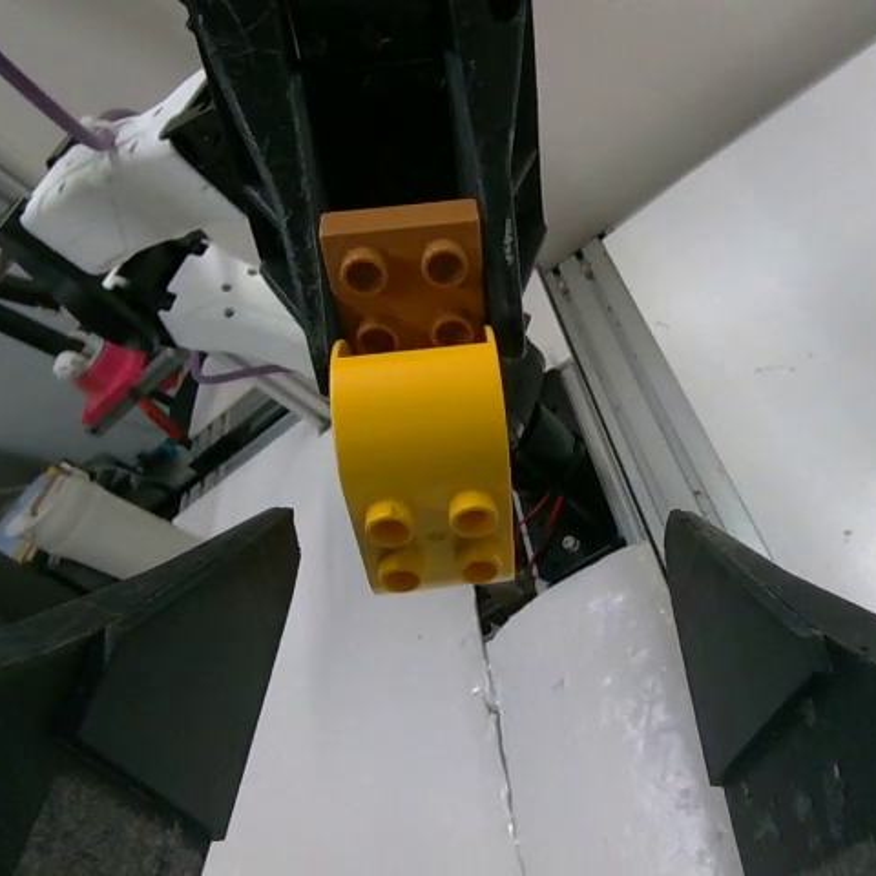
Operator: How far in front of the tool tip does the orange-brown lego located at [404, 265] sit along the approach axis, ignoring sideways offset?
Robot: Close to 1.5 inches.
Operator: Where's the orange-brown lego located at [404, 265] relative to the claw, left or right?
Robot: Left.
